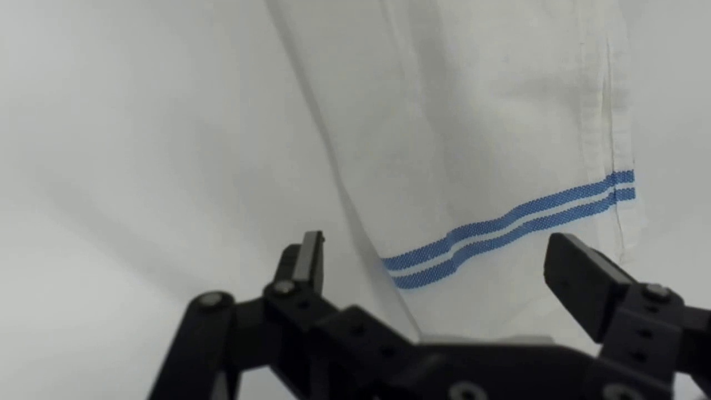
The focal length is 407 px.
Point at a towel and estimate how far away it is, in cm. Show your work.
Location: (500, 111)
Endpoints: (339, 174), (633, 174)
Span in the image = 633 - 339 = 294 px
True span ≈ 21.7 cm
Depth = focal length * true span / span in the image = 407 * 21.7 / 294 = 30.0 cm
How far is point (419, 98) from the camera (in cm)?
27.3
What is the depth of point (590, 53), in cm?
27.4
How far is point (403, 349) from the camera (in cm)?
8.5
